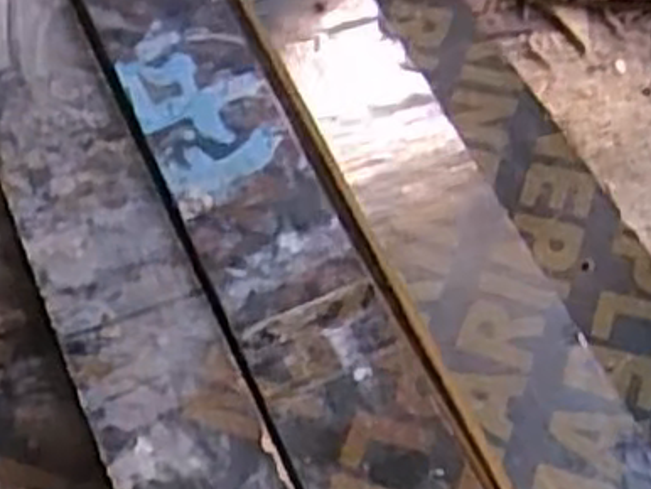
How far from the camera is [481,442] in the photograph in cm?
46.3

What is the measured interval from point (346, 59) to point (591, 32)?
11.18 inches

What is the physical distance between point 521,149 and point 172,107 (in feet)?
0.549

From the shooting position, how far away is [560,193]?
0.541 meters

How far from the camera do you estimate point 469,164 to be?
538 millimetres

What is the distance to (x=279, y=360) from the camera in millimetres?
474

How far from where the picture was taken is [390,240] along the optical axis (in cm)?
51.7

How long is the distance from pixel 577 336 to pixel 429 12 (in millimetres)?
205

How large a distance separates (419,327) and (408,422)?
0.051 metres

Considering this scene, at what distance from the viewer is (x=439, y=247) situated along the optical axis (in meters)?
0.515

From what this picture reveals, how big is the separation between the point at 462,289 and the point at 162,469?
0.148 meters

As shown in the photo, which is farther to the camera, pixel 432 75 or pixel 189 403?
pixel 432 75

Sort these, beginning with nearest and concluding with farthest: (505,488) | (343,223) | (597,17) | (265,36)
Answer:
(505,488) → (343,223) → (265,36) → (597,17)

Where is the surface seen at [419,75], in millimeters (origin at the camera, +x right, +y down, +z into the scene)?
(46, -84, 569)

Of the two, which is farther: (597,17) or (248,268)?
(597,17)

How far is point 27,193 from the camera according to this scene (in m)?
0.529

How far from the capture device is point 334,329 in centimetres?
48.0

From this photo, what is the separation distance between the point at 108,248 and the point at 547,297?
192mm

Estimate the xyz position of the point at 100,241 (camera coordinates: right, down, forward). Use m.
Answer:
(-0.098, -0.001, 0.512)

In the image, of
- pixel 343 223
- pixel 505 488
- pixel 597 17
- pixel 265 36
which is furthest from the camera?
pixel 597 17

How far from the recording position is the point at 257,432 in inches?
18.17

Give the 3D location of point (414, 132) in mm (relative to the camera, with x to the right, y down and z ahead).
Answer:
(42, -54, 550)
